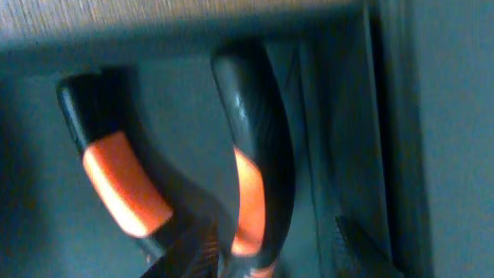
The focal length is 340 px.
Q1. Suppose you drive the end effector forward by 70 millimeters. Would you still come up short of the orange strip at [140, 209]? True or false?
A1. False.

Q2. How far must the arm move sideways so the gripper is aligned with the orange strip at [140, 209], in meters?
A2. Left: 0.053 meters.

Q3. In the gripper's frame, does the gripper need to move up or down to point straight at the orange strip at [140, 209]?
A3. Down.

